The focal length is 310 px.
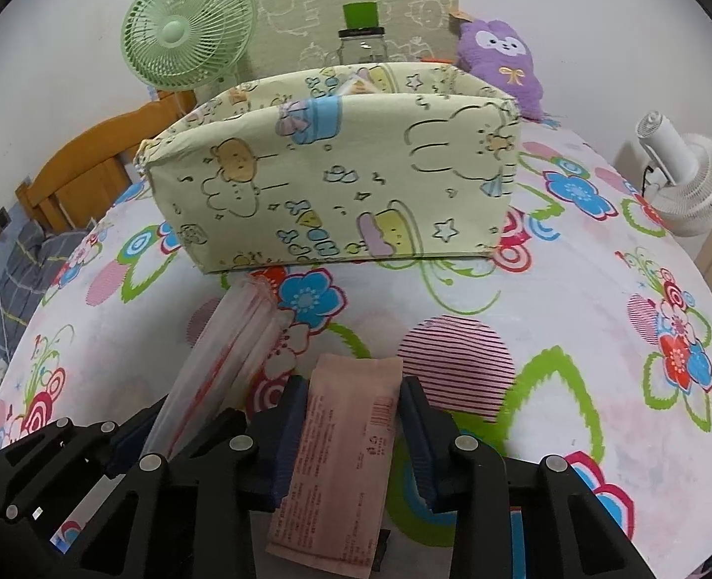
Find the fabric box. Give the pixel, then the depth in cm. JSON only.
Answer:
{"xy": [335, 176], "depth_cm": 13.6}

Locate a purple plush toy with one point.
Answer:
(500,62)

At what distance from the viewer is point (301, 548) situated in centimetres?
7.7

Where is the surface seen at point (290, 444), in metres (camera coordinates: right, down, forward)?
(-0.020, 0.048, 0.085)

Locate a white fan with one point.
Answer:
(684, 171)

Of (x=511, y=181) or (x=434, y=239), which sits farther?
(x=434, y=239)

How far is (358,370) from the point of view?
126 millimetres

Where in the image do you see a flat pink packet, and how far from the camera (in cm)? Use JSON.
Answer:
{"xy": [345, 445], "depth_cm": 10.3}

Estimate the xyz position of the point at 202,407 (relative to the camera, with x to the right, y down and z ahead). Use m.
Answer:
(-0.061, 0.046, 0.103)

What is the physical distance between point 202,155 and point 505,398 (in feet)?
0.584

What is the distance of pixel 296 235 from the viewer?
0.163m

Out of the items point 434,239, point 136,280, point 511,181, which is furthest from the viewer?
point 136,280

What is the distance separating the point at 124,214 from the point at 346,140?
34.5 centimetres

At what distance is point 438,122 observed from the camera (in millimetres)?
112

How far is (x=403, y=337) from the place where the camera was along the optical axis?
145mm

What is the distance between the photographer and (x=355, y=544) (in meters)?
0.078

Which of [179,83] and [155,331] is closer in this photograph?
[155,331]

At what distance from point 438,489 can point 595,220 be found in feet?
0.823

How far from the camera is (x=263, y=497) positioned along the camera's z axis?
0.059 m

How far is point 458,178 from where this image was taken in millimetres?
134

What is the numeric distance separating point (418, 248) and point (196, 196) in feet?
0.407
